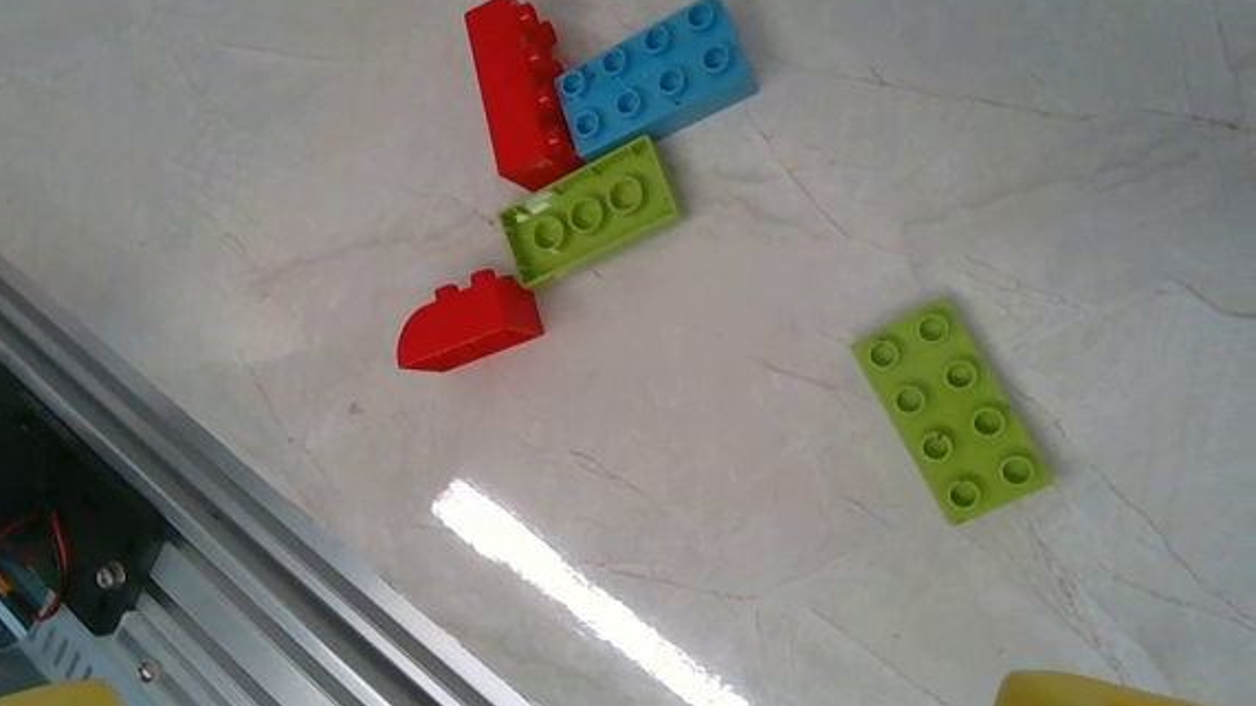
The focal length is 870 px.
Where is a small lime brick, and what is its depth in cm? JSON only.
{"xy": [592, 218], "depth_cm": 31.5}
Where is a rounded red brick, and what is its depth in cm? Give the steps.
Position in the image: (471, 322)
Opposite edges: (396, 346), (534, 294)
Apparent span = sqrt((534 - 396)^2 + (346 - 294)^2) = 147 px
Real span ≈ 5.5 cm
Depth = focal length * real span / apparent span = 870 * 5.5 / 147 = 32.6 cm
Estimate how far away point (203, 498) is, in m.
0.413
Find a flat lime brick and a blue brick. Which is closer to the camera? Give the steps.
Flat lime brick: pixel (955, 412), depth ≈ 26.2 cm
Blue brick: pixel (656, 78), depth ≈ 29.1 cm
Compare the depths: 26.2 < 29.1
Closer to the camera: flat lime brick
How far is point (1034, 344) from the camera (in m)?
0.261
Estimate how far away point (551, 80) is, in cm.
31.3
